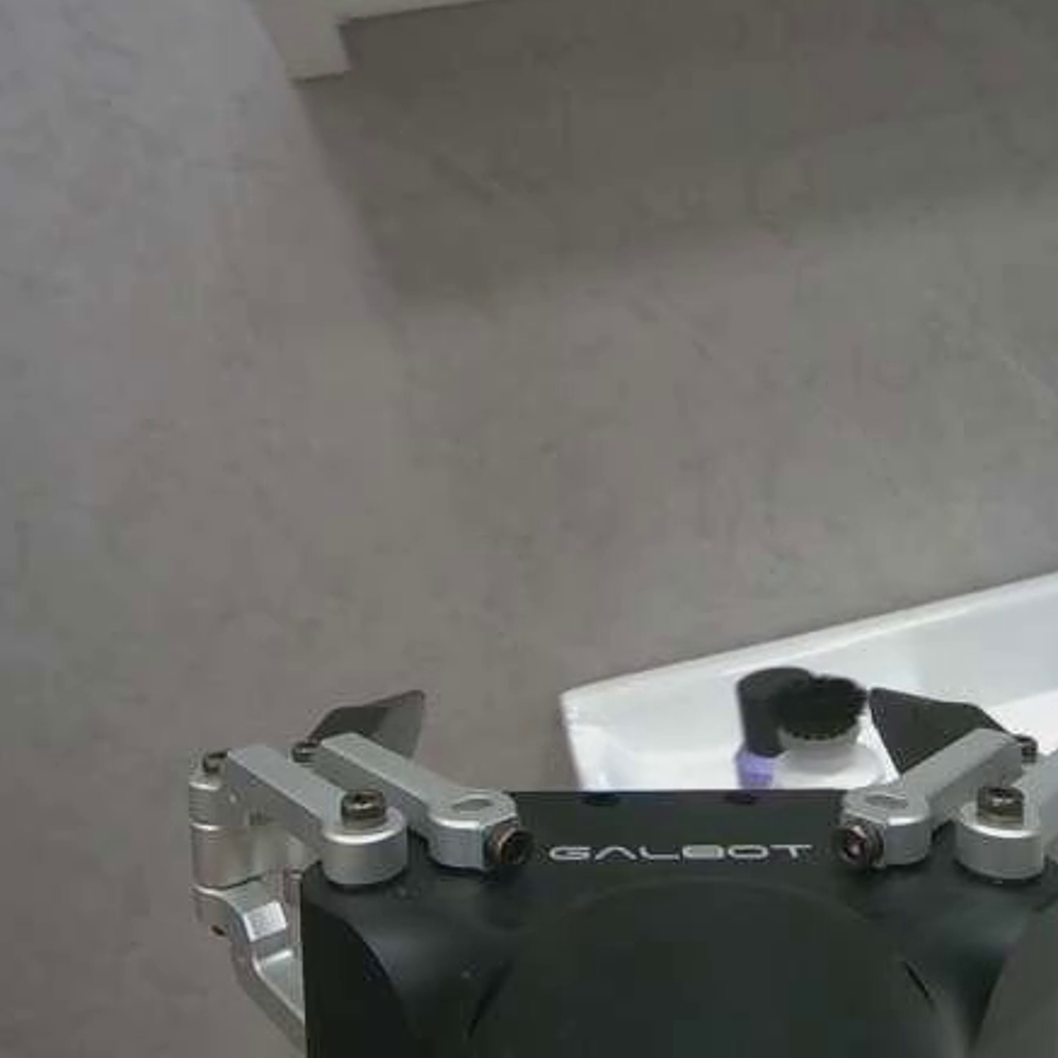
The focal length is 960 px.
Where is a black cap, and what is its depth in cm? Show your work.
Location: (819, 708)
Opposite edges: (821, 676), (821, 737)
Size in pixels = 737 − 676 = 61 px
Actual size ≈ 2.0 cm
Distance from the camera = focal length × actual size / size in pixels = 960 × 2.0 / 61 = 31.5 cm
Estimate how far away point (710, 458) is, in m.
0.562
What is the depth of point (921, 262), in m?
0.564
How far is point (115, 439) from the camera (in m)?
0.510
